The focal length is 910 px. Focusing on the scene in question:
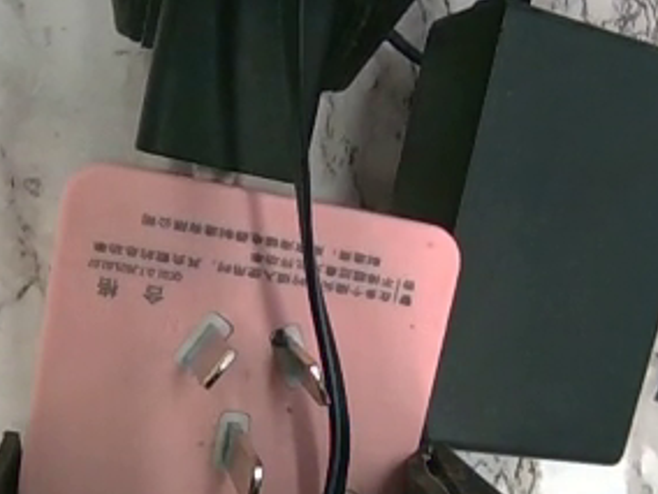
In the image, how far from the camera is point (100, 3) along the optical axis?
0.591 ft

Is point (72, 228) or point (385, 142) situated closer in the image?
point (72, 228)

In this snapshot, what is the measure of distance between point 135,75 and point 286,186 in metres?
0.059

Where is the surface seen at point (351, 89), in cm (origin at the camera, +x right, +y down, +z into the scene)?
(0.4, -3.3, 19.6)

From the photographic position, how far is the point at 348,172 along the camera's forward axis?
199 mm

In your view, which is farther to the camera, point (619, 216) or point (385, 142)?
point (385, 142)

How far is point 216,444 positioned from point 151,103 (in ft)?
0.169

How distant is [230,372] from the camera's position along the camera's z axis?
13.3cm

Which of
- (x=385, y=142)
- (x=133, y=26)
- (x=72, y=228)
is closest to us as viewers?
(x=72, y=228)

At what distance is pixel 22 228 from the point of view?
0.181 meters

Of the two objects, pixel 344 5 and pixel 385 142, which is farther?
pixel 385 142

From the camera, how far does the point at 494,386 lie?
15.5cm

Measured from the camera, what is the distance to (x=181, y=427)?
132 millimetres

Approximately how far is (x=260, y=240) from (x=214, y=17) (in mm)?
32

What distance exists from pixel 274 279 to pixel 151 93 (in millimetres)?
33

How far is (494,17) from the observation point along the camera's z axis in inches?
5.89

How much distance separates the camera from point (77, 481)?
0.129 meters

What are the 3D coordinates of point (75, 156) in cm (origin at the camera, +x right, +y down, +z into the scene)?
(-5.1, -1.8, 18.2)

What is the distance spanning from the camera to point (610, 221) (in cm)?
15.7

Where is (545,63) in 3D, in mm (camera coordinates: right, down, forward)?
(34, -28, 151)

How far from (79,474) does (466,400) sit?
0.213 feet

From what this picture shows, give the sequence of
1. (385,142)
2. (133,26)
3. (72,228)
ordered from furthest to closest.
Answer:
(385,142) > (133,26) > (72,228)
